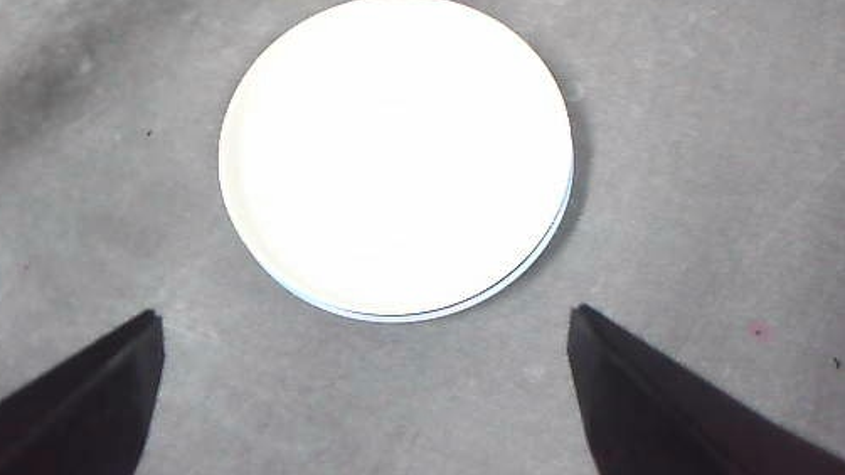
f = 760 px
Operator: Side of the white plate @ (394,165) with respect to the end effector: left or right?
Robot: Right
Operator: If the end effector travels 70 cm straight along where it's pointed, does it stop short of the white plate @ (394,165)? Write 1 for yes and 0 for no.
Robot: 0
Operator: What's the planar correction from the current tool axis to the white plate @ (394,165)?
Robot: Right by 1.8 cm, down by 10.2 cm
